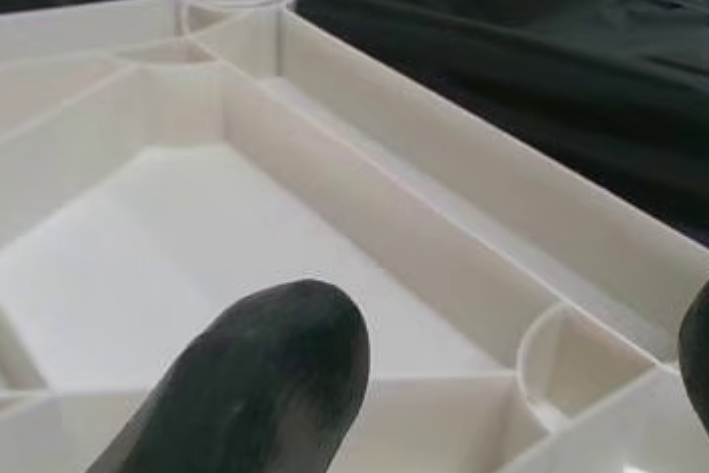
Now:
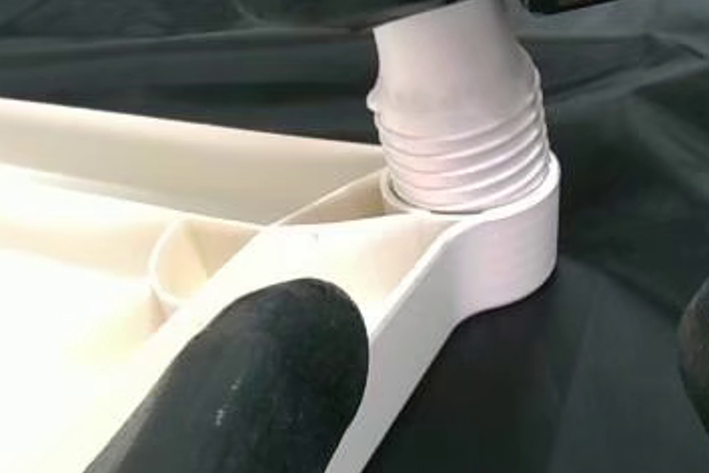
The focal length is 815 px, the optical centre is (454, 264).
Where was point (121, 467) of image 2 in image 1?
on the gripper
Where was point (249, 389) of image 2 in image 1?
on the gripper
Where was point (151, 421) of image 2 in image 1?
on the gripper
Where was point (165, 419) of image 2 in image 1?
on the gripper
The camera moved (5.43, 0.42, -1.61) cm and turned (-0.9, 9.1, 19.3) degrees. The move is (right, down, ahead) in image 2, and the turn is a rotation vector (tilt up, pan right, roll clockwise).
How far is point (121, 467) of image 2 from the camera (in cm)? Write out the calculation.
In image 1: it moves with the camera, so can't triangulate
Depth ~ 6.3 cm
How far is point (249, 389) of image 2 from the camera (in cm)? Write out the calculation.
In image 1: it moves with the camera, so can't triangulate
Depth ~ 7.3 cm
